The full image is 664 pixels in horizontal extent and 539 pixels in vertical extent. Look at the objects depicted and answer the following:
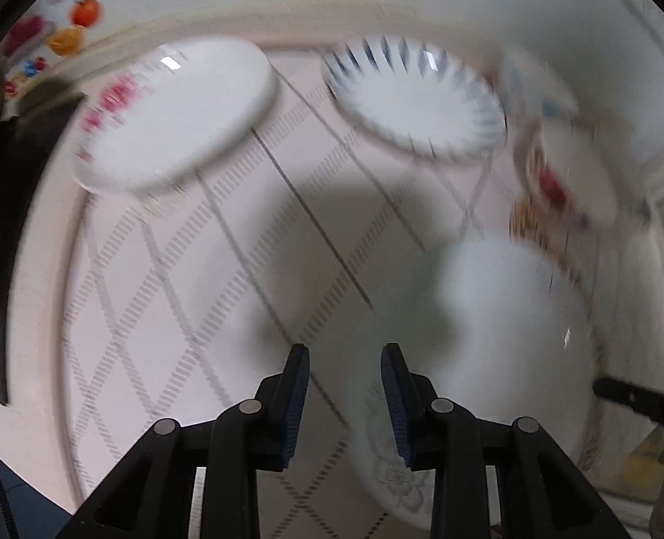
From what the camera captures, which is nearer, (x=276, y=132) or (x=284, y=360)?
(x=284, y=360)

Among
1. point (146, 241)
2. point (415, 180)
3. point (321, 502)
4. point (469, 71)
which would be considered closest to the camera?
point (321, 502)

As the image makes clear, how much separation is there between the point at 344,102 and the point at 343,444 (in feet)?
1.073

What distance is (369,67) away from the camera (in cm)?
30.6

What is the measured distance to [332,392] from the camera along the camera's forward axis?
19.9 centimetres

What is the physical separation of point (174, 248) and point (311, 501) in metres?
0.235

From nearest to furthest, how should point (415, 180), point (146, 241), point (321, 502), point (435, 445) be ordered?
point (435, 445), point (321, 502), point (146, 241), point (415, 180)

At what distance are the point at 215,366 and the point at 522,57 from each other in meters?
0.533

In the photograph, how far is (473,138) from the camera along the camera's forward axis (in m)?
0.287

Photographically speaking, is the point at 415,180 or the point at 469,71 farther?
the point at 469,71

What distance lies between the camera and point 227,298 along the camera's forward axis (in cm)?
21.3

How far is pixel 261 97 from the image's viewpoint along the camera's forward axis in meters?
0.275

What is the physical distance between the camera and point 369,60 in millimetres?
306

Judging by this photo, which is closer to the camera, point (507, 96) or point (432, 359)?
point (432, 359)

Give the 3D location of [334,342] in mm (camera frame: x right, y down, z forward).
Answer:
(2, 54, 210)

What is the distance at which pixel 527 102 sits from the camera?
266mm

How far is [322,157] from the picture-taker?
0.258 m

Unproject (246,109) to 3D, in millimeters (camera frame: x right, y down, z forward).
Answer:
(-93, -173, 269)

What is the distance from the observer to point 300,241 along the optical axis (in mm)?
231

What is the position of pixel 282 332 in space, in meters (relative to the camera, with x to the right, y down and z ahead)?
(-0.037, 0.047, 0.210)

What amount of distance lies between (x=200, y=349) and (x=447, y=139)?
1.046 feet

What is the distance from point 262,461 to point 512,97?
16.98 inches

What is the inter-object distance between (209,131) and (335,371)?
0.260m
